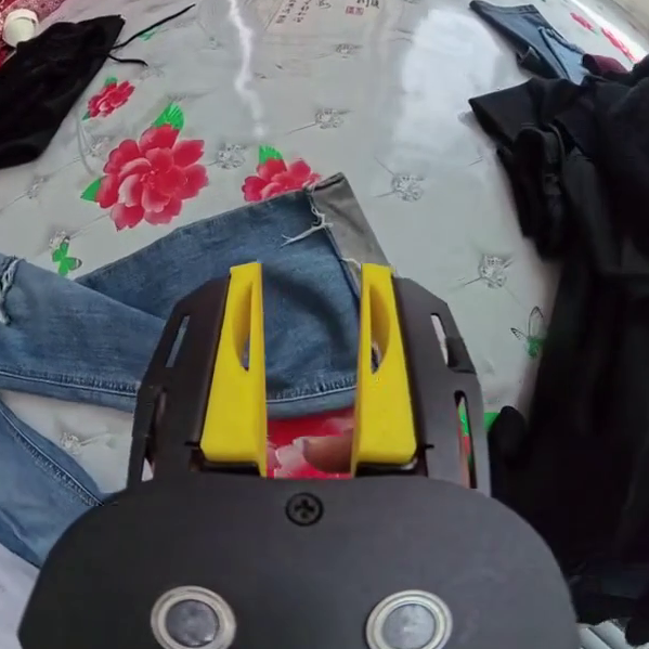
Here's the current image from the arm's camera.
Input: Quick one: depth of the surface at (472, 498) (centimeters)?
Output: Roughly 5.2 cm
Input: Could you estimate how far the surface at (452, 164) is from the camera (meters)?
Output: Roughly 0.331 m
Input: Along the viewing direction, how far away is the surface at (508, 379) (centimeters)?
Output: Roughly 30.8 cm
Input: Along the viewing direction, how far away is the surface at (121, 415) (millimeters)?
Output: Roughly 286 mm
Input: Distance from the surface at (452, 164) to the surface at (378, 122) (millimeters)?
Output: Roughly 108 mm
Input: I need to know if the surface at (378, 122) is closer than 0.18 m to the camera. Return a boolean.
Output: False
